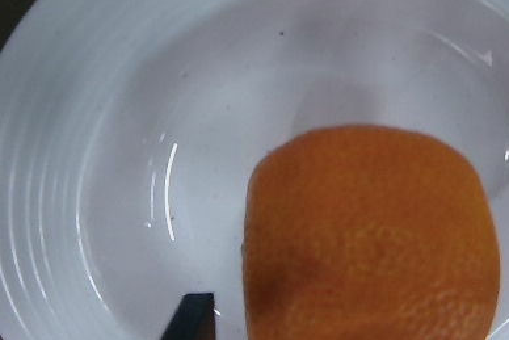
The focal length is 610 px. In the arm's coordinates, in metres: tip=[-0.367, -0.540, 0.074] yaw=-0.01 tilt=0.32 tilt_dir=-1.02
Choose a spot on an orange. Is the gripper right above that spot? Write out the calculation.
Orange: pixel (369, 257)
Where the gripper would land: (385, 308)
Gap right in the image ≈ -0.003 m
Gap up in the image ≈ 0.011 m
Image right, in the arm's axes = (cos(yaw), sin(yaw)) = (cos(-0.01), sin(-0.01)) = (1.000, -0.010)
Image up, in the arm's axes = (-sin(yaw), cos(yaw)) = (0.010, 1.000)
Move = gap right * image right + gap up * image up = -0.003 * (1.000, -0.010) + 0.011 * (0.010, 1.000) = (-0.003, 0.011) m
New position = tip + move = (-0.367, -0.540) + (-0.003, 0.011) = (-0.370, -0.529) m
Length of the move = sqrt((-0.003)^2 + 0.011^2) = 0.011 m
Lined up (within 0.02 m)? 0.011 < 0.02, so yes
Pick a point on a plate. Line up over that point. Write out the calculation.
Plate: pixel (62, 79)
Where the gripper would land: (385, 308)
Gap right in the image ≈ -0.083 m
Gap up in the image ≈ 0.055 m
Image right, in the arm's axes = (cos(yaw), sin(yaw)) = (cos(-0.01), sin(-0.01)) = (1.000, -0.010)
Image up, in the arm's axes = (-sin(yaw), cos(yaw)) = (0.010, 1.000)
Move = gap right * image right + gap up * image up = -0.083 * (1.000, -0.010) + 0.055 * (0.010, 1.000) = (-0.082, 0.056) m
New position = tip + move = (-0.367, -0.540) + (-0.082, 0.056) = (-0.449, -0.484) m
Length of the move = sqrt((-0.082)^2 + 0.056^2) = 0.099 m
Lined up before moving (within 0.02 m)? 0.099 >= 0.02, so no
